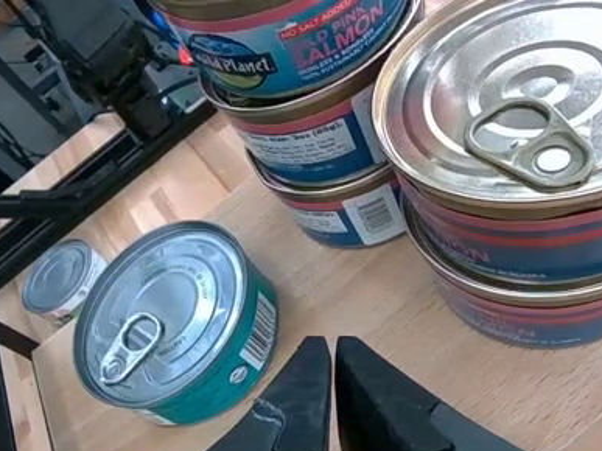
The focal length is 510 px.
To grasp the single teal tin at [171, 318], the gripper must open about 0.083 m.
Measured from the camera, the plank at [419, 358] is 0.189 m away.
